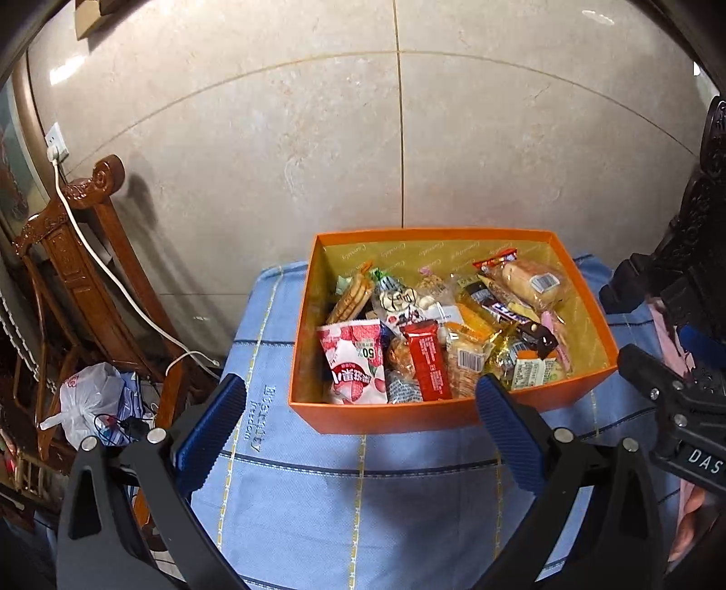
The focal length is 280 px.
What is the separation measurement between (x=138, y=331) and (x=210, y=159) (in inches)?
30.68

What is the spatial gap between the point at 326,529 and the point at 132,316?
2.745ft

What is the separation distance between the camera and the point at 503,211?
34.7 centimetres

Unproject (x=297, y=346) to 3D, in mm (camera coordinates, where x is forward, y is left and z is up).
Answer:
(242, 55, -42)

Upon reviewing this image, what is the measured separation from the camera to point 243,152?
1.018 ft

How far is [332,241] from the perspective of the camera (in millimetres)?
344

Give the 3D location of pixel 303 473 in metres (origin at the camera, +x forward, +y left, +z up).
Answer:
(0.264, 0.063, -0.195)

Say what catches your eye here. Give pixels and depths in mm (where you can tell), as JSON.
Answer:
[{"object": "blue cloth", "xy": [363, 499], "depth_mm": 242}, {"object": "barcode", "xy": [535, 281], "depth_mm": 260}, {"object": "pink lychee pouch", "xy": [352, 358], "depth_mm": 283}, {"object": "orange box", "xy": [390, 415], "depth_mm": 220}, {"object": "red bar", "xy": [426, 363], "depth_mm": 243}, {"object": "brown carved chair", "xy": [84, 257]}]

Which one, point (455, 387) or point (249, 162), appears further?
point (249, 162)

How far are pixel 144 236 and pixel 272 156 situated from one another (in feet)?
1.149

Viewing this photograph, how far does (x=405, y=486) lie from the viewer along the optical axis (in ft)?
0.814

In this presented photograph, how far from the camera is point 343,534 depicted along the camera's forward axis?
216mm

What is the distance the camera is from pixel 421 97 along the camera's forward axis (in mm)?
244

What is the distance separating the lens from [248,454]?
279 millimetres

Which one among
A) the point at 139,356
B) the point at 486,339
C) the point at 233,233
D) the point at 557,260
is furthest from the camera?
the point at 139,356

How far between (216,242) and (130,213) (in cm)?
20.7

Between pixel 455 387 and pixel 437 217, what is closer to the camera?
pixel 455 387

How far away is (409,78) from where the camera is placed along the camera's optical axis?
228mm
